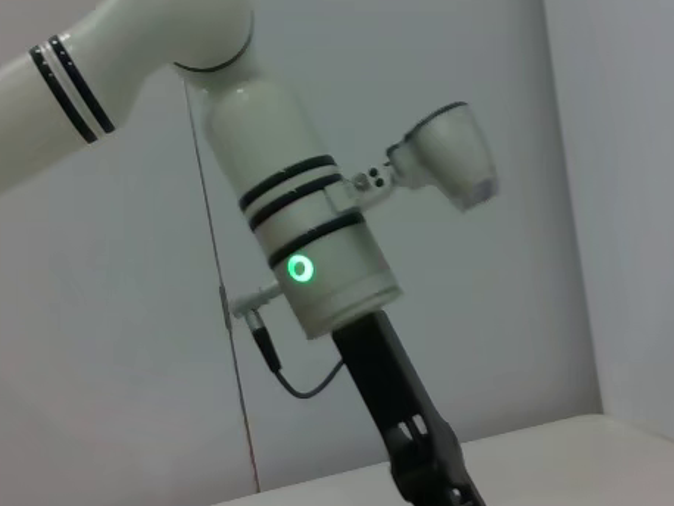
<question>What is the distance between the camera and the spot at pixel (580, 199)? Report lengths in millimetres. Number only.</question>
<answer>879</answer>
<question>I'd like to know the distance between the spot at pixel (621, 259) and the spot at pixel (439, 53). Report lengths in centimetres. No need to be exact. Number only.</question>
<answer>27</answer>
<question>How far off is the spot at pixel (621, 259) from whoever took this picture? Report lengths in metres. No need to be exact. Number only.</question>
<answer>0.84</answer>
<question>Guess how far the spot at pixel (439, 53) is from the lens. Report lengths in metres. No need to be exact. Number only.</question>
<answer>0.90</answer>
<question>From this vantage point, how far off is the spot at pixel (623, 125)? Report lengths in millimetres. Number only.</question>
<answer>803</answer>
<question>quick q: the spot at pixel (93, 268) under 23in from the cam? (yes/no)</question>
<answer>No</answer>
